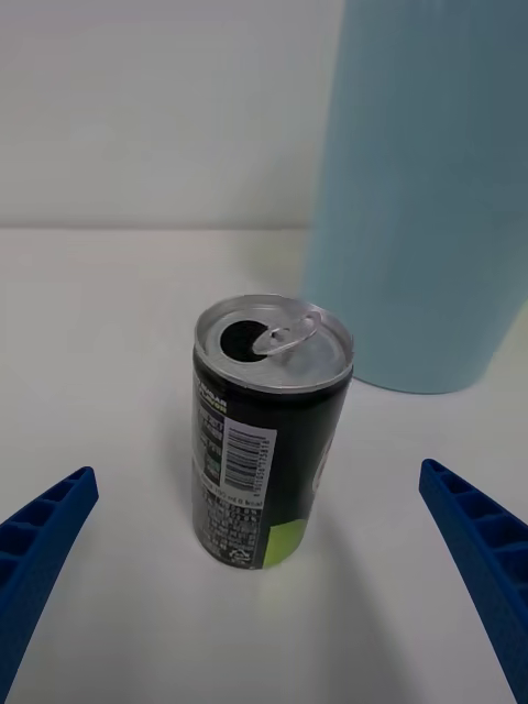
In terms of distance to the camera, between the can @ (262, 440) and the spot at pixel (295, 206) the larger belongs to the spot at pixel (295, 206).
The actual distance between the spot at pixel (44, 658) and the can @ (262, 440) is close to 10.9 centimetres.
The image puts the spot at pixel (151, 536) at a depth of 18.9 centimetres.
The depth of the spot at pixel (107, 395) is 26.5 centimetres.
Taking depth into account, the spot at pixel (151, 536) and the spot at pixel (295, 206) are 38.8 centimetres apart.
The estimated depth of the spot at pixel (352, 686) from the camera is 14.7 centimetres.
